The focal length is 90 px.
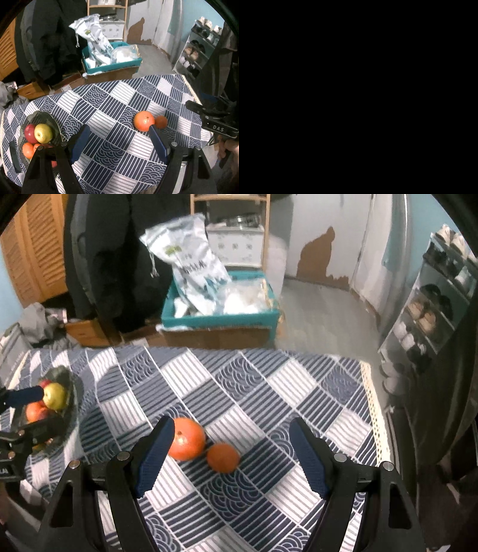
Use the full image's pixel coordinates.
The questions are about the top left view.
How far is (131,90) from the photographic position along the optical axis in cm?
35.7

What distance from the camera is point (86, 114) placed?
0.276 metres

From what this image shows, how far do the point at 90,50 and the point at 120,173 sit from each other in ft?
1.888

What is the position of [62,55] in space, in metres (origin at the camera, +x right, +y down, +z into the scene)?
(-0.360, -0.291, 0.458)

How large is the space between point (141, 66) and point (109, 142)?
1068 mm

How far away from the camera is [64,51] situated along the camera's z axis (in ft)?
1.448

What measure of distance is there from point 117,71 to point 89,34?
27.0cm

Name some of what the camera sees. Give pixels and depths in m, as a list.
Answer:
- blue-and-white patterned tablecloth [113,107]: 0.318 m

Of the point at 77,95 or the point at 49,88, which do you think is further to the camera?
the point at 49,88

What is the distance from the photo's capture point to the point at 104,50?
469mm

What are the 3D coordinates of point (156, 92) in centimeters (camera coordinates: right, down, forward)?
(16.0, -3.3, 37.1)

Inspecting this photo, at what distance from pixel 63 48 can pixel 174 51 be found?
4.948 feet

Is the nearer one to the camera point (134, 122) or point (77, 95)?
point (134, 122)

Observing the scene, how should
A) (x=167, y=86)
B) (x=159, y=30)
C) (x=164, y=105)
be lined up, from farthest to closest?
(x=159, y=30), (x=167, y=86), (x=164, y=105)

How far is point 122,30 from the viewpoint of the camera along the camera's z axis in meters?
0.570

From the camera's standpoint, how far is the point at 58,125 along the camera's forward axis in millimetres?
207

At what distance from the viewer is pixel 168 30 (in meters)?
1.102

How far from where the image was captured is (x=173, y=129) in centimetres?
29.4
